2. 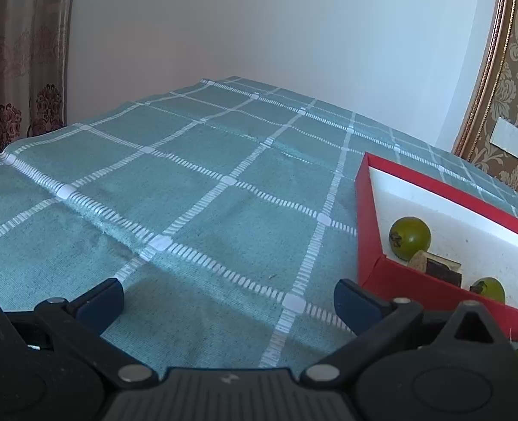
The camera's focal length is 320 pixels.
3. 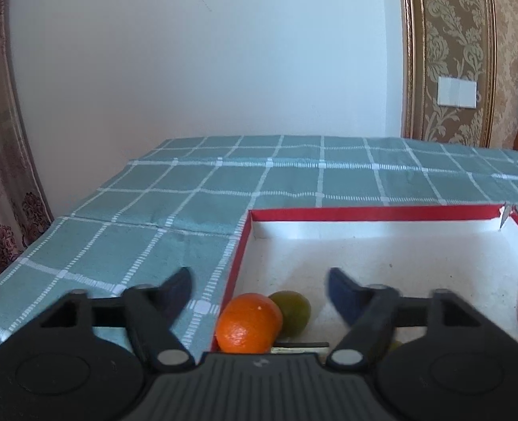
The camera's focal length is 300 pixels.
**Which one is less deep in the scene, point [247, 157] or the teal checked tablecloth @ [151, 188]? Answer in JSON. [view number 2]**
{"result": "teal checked tablecloth @ [151, 188]"}

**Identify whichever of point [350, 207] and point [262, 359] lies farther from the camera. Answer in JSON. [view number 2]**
{"result": "point [350, 207]"}

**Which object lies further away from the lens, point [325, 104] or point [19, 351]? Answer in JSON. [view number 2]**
{"result": "point [325, 104]"}

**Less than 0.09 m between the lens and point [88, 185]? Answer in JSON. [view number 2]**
{"result": false}

